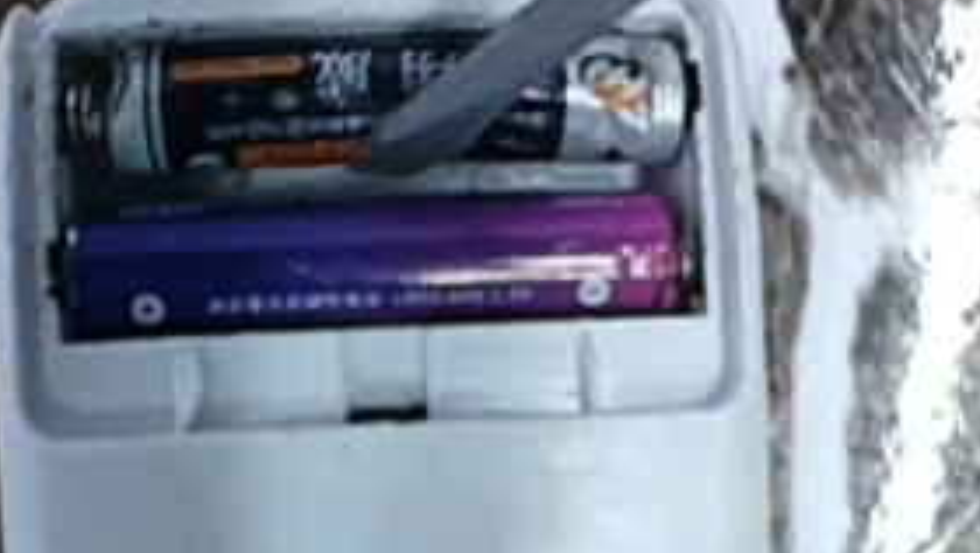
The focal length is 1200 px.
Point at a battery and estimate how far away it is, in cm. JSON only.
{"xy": [260, 264], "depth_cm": 8.0}
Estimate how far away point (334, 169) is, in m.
0.08
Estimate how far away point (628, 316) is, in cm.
8.2
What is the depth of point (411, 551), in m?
0.08
